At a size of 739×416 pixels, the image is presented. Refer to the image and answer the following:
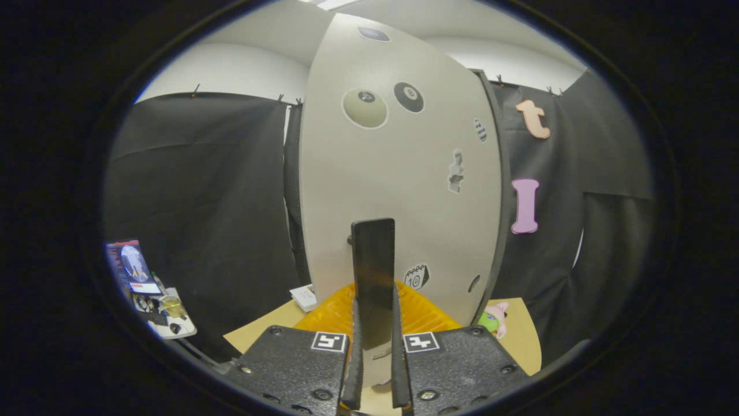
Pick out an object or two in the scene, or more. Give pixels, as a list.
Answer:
- tan tabletop (522, 335)
- small white box (304, 297)
- lit screen (134, 268)

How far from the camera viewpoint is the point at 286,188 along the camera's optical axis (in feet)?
3.58

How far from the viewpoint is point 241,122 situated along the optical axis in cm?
75.5

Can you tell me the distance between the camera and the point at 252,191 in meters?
0.90

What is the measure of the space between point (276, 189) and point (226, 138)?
1.654 ft

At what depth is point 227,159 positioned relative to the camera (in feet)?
2.43

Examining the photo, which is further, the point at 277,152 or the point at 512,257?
the point at 277,152

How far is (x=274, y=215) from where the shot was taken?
103.3 centimetres

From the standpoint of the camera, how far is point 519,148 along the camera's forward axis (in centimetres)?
62.9

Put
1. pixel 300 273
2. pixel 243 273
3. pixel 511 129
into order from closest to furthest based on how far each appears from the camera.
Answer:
1. pixel 511 129
2. pixel 243 273
3. pixel 300 273

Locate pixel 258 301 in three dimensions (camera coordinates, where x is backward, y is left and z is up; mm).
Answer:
(-893, 763, -691)

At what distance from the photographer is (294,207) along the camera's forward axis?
111.0 centimetres

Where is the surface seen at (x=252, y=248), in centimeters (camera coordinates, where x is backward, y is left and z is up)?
(-90.5, 73.1, -26.2)

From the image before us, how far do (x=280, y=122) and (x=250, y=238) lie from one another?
872 millimetres

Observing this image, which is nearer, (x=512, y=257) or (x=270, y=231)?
(x=512, y=257)

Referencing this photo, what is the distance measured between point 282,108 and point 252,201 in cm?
74.3

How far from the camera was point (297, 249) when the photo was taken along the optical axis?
1.17 m

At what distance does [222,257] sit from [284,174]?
0.71m
